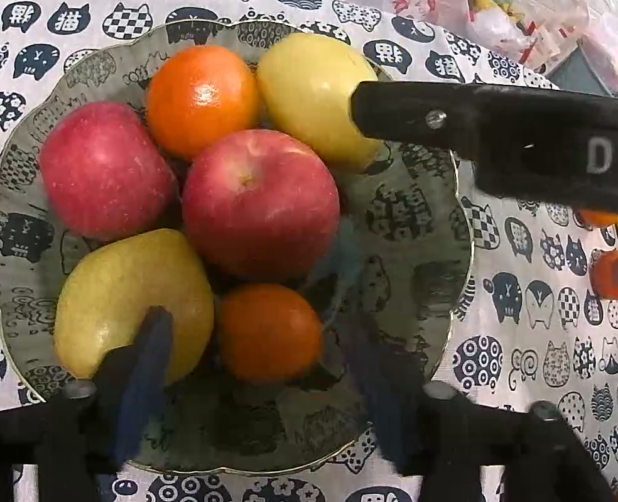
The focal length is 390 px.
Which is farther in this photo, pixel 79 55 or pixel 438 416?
pixel 79 55

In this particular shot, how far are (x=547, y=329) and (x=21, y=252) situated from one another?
347 mm

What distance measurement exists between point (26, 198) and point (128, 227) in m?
0.07

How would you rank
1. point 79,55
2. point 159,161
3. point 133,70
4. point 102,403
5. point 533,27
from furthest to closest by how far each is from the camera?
1. point 533,27
2. point 79,55
3. point 133,70
4. point 159,161
5. point 102,403

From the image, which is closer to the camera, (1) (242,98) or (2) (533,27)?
(1) (242,98)

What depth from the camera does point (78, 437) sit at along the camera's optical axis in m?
0.06

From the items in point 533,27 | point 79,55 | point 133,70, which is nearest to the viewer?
point 133,70

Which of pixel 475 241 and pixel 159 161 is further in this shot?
pixel 475 241

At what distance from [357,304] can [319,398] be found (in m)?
0.06

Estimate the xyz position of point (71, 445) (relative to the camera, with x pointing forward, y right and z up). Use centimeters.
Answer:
(5.6, -4.3, -3.8)

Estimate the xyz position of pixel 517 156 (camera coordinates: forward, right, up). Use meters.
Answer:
(0.072, 0.045, 0.019)

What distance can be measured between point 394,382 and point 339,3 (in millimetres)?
295

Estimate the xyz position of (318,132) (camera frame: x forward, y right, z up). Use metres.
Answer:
(0.181, 0.005, 0.057)

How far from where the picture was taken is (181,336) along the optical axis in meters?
0.14

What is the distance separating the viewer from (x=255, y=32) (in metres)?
0.21

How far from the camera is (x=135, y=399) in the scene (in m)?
0.08

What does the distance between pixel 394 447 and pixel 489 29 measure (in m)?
0.72

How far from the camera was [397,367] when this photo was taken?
9.2 cm

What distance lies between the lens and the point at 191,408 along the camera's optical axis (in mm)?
171

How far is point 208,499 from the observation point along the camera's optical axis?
6.15 inches

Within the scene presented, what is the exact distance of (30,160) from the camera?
160mm

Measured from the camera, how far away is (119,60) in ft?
0.62

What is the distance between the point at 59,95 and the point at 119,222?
0.302ft
